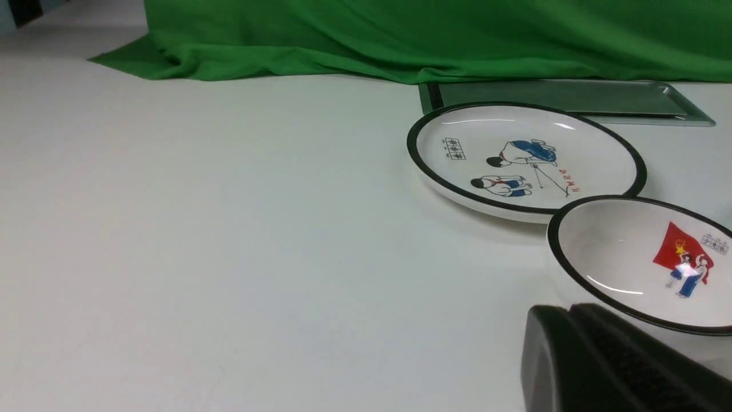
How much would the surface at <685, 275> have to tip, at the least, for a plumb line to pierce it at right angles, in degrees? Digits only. 46
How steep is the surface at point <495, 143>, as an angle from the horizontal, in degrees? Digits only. 1
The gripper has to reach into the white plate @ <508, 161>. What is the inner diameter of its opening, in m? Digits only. 0.178
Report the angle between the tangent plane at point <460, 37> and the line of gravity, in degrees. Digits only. 1
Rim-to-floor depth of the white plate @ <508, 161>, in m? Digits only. 0.018
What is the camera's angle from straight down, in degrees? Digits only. 55
